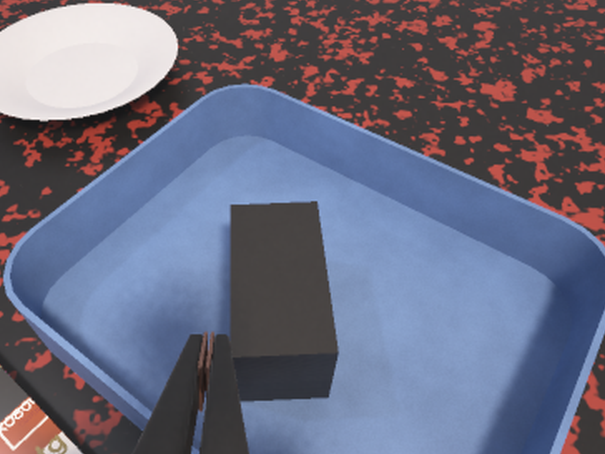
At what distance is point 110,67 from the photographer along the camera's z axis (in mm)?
372

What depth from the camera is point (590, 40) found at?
420 millimetres

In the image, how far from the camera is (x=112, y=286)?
25.5 cm

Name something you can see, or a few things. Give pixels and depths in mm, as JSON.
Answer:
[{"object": "plate", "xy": [73, 62], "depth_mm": 375}, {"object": "block", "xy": [280, 303], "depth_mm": 202}, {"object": "tray", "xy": [419, 335], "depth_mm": 247}]

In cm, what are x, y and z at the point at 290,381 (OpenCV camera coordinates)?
(-0.6, 6.3, 20.8)

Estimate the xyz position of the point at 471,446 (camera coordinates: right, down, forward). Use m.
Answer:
(0.068, 0.090, 0.217)

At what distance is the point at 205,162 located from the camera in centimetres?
31.4

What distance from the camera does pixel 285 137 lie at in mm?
319

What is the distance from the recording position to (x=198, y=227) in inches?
11.10

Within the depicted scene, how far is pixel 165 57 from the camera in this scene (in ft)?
1.18

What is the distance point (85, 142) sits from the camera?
32.6 cm
